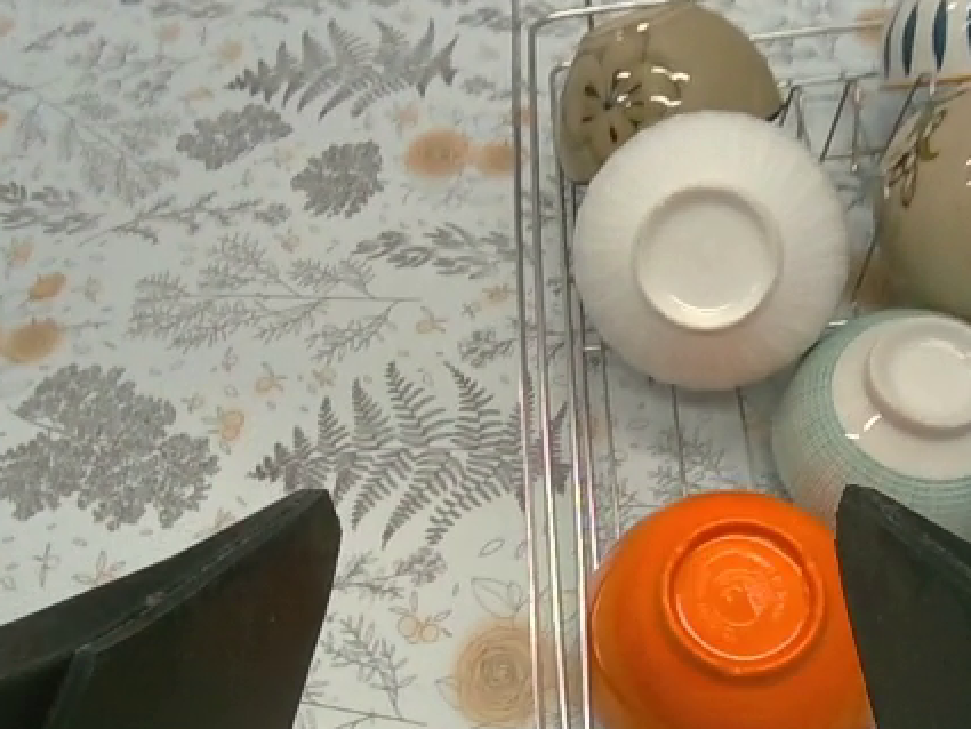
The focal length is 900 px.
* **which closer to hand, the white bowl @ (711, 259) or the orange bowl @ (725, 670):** The orange bowl
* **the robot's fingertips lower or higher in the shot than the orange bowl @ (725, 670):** Higher
